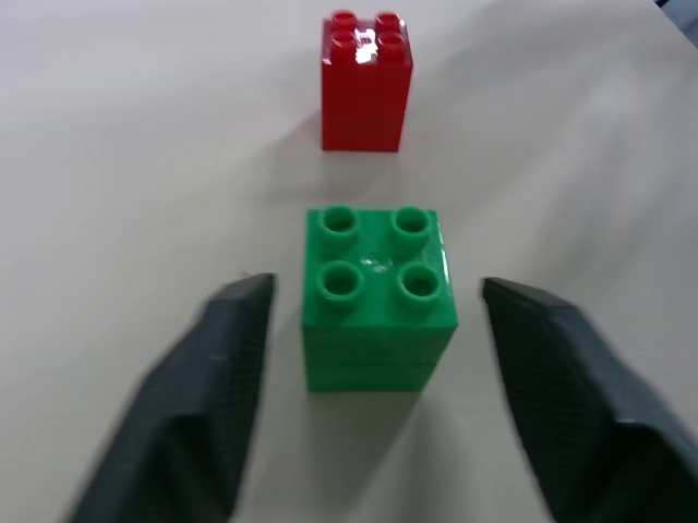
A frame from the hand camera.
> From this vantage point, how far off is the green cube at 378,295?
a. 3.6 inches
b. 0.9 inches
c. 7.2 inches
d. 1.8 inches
a. 3.6 inches
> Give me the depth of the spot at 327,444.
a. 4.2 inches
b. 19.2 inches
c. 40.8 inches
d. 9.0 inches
a. 4.2 inches
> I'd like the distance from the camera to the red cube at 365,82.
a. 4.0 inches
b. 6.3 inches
b. 6.3 inches
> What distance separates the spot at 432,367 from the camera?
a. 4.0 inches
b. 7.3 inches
a. 4.0 inches
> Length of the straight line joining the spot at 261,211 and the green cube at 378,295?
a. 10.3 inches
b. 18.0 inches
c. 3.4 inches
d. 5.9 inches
c. 3.4 inches
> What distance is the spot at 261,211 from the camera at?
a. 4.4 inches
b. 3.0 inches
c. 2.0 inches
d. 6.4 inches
d. 6.4 inches
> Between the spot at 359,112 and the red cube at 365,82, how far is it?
0.5 inches
